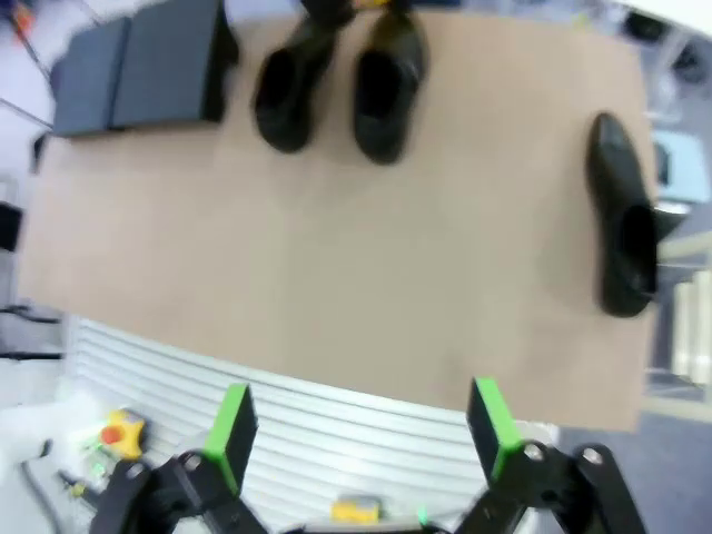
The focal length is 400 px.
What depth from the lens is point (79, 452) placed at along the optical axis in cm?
66.4

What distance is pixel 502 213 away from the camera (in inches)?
19.33

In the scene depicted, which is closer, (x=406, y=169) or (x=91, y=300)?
(x=406, y=169)

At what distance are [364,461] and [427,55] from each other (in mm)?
646

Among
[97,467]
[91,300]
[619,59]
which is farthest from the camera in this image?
[97,467]

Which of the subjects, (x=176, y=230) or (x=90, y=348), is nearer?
(x=176, y=230)

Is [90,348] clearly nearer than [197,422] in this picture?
No

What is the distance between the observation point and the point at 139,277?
0.60 metres

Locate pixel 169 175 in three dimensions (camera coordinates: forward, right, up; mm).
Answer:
(612, -312, 166)

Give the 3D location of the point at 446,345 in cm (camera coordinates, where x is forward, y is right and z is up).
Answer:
(48.7, 11.1, -8.7)

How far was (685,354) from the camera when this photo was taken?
94.2cm

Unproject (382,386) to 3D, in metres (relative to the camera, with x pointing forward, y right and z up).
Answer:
(0.499, 0.032, -0.142)

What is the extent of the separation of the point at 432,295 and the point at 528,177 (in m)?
0.20

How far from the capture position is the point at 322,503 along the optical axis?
629 mm

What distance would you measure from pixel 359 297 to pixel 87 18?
3327 millimetres

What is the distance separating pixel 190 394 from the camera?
0.71 metres

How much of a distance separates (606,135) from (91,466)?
1111 mm

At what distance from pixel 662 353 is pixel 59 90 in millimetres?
1917

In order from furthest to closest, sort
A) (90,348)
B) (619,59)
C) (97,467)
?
1. (90,348)
2. (97,467)
3. (619,59)

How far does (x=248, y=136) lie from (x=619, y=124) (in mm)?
540

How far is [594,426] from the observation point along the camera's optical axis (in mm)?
431

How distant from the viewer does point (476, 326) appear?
0.48 m

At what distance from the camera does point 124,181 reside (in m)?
0.64
